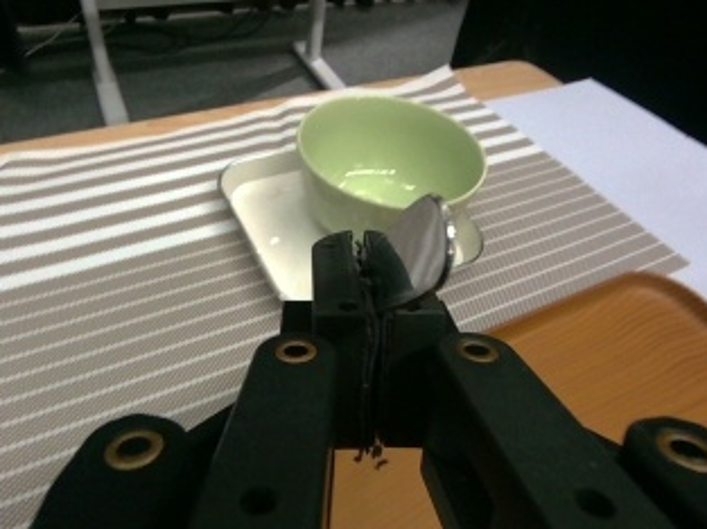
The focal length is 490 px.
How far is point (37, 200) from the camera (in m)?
0.343
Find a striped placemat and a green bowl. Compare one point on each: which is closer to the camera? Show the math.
Striped placemat: pixel (129, 304), depth: about 28.9 cm
Green bowl: pixel (387, 150), depth: about 36.1 cm
Compare the depths: 28.9 < 36.1
Closer to the camera: striped placemat
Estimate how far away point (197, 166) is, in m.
0.385
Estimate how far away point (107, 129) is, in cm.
43.8
